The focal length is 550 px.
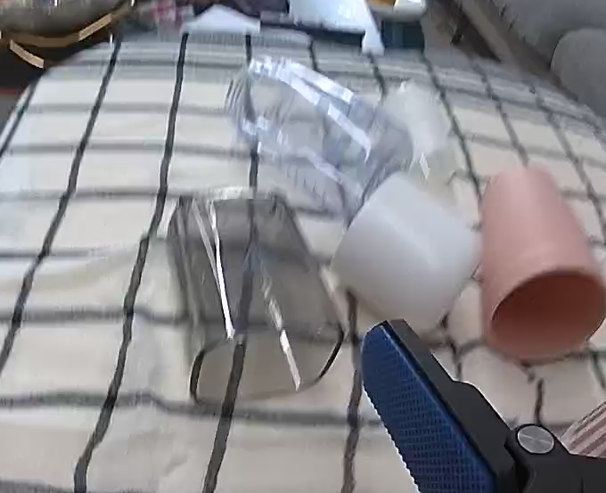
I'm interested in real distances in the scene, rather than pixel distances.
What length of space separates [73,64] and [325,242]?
0.284 m

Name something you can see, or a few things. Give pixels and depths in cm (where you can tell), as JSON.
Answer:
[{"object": "clear plastic bottle", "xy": [313, 122]}, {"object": "white cup", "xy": [406, 247], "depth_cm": 27.1}, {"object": "clear glass", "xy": [255, 291]}, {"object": "checked tablecloth", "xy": [108, 456], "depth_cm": 21.8}, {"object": "pink cup", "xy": [540, 265], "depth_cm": 26.5}]

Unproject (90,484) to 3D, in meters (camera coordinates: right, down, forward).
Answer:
(-0.083, 0.105, 0.207)

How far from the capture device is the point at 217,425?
0.799 ft

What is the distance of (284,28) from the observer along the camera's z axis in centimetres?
74.5

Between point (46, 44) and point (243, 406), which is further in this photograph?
point (46, 44)

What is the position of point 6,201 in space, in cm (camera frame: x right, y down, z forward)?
(-18.6, -2.6, 30.9)

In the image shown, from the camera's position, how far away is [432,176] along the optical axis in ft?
1.272

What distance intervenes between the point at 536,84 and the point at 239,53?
0.334m

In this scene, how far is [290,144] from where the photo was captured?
0.336 m

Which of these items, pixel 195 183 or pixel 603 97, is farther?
pixel 603 97

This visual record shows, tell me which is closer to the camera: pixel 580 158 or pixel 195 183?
pixel 195 183

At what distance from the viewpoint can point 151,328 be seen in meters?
0.271

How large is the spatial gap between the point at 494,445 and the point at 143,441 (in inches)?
7.38

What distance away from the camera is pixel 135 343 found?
26.2 cm

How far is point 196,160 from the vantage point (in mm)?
369

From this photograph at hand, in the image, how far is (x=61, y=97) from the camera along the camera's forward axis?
39.8 centimetres

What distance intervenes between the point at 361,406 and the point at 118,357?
0.122 meters
